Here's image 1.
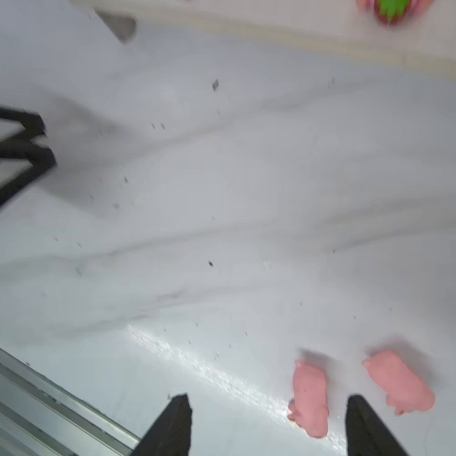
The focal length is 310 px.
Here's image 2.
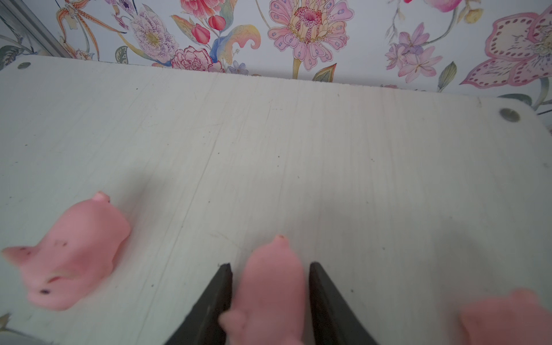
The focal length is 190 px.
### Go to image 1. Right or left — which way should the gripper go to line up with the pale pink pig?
right

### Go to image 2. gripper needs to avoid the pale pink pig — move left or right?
right

